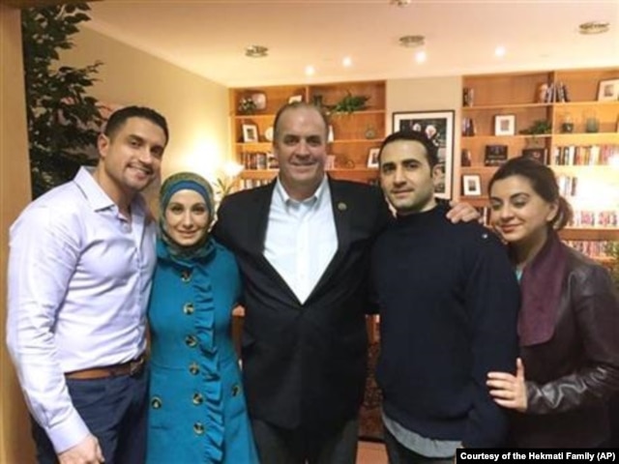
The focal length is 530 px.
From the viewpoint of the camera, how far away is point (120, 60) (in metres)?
4.16

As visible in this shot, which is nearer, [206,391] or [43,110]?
[206,391]

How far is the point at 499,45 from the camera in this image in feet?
15.5

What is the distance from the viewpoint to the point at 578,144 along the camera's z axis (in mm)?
5645

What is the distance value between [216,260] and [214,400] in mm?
416

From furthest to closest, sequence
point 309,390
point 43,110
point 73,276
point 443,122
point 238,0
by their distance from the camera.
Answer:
point 443,122, point 238,0, point 43,110, point 309,390, point 73,276

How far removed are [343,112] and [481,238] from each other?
4887 mm

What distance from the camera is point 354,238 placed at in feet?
5.44

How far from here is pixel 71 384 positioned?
1396mm

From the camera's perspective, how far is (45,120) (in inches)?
87.4

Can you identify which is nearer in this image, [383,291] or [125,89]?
[383,291]

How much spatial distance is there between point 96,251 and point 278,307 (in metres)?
0.55

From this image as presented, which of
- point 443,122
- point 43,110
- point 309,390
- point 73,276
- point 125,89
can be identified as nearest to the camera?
point 73,276

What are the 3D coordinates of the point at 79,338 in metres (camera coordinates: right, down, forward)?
(-0.60, 0.28, 1.40)

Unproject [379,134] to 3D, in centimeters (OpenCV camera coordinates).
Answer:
(83, -115, 628)

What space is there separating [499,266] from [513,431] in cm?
49

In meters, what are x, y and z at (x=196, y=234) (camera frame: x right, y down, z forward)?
(-0.34, 0.01, 1.61)

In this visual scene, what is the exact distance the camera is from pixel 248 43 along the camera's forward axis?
4.48 m

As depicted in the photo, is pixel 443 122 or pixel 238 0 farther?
pixel 443 122

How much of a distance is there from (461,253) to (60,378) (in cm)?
107

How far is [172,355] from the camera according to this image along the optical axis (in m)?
1.57

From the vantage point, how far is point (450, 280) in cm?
143

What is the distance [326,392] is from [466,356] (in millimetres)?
456
